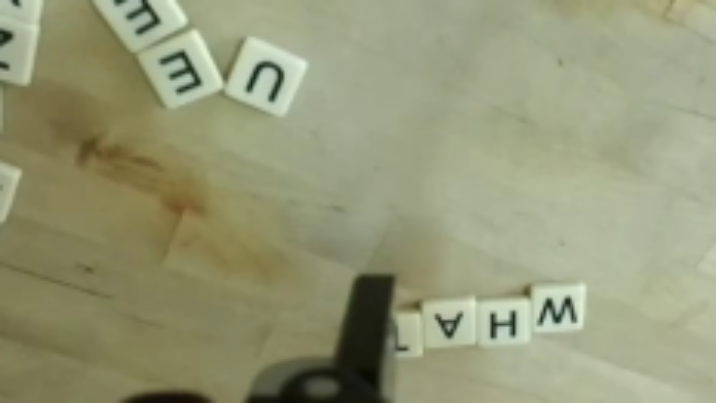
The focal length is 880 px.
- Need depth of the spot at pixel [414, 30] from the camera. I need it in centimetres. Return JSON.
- {"answer_cm": 25.5}
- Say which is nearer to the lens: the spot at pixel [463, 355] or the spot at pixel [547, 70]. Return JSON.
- {"answer": "spot at pixel [547, 70]"}
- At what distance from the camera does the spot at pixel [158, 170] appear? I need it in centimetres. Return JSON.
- {"answer_cm": 27.5}
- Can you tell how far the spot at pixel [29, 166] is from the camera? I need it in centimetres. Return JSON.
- {"answer_cm": 27.3}
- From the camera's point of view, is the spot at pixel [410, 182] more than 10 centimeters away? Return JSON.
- {"answer": true}
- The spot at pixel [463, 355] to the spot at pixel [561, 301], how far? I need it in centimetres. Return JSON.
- {"answer_cm": 4.0}
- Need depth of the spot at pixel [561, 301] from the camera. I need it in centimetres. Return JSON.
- {"answer_cm": 29.7}
